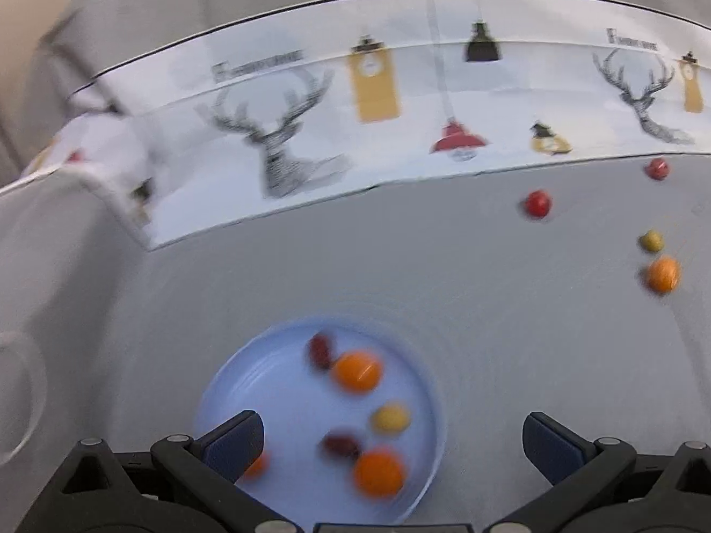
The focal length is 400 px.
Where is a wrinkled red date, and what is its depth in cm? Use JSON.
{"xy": [319, 344], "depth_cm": 33.5}
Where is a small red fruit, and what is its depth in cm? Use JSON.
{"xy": [537, 206], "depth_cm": 41.9}
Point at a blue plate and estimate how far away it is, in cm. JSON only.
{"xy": [268, 378], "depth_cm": 32.9}
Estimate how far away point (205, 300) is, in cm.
39.6
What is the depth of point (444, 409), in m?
0.312
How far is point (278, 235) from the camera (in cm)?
44.1
